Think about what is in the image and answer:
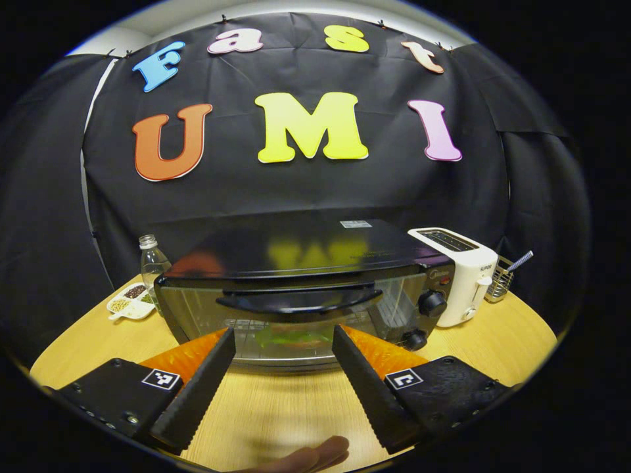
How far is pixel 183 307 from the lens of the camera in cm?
16.9

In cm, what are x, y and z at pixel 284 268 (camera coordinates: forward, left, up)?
(18.5, 2.7, -3.3)

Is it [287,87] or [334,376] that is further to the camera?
[287,87]

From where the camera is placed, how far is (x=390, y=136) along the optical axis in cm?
58.1

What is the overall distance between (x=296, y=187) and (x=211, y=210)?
264 millimetres

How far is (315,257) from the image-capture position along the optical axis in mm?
210

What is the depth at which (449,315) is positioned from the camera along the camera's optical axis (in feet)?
0.923

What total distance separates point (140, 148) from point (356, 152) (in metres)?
0.713

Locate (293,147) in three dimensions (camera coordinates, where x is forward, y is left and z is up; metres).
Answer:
(0.572, 0.058, 0.301)

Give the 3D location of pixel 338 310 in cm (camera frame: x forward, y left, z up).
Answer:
(15.7, -2.0, -6.6)

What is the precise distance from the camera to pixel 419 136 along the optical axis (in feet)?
1.879

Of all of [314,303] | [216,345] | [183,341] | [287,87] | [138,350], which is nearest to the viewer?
[216,345]

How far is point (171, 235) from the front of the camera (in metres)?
0.549

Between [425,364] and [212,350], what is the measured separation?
0.384 feet

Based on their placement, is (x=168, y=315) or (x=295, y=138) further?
(x=295, y=138)

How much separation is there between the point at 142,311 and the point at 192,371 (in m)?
0.399

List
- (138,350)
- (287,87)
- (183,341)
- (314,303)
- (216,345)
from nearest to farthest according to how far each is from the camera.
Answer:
1. (216,345)
2. (314,303)
3. (183,341)
4. (138,350)
5. (287,87)

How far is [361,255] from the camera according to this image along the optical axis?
0.211m

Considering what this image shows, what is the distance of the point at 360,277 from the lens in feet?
0.586

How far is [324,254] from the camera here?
8.53 inches

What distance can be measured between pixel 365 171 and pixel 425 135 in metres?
0.290

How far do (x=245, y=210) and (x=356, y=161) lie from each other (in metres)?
0.373

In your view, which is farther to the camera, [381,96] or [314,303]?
[381,96]
